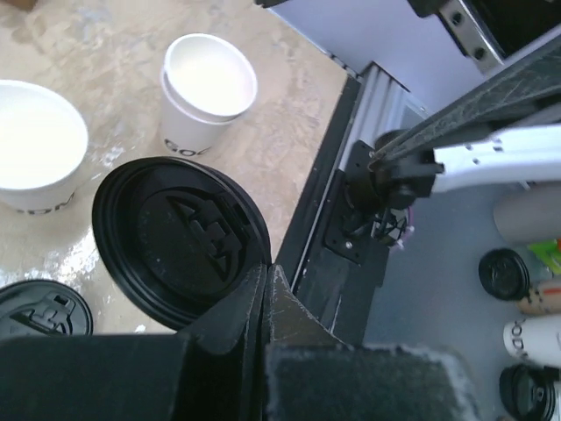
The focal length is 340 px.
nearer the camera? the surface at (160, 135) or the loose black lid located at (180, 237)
loose black lid located at (180, 237)
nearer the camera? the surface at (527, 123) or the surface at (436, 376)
surface at (436, 376)
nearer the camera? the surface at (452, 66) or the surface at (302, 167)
surface at (302, 167)
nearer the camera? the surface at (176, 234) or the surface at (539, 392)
surface at (176, 234)
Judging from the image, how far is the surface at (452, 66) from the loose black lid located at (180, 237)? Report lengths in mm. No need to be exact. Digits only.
633
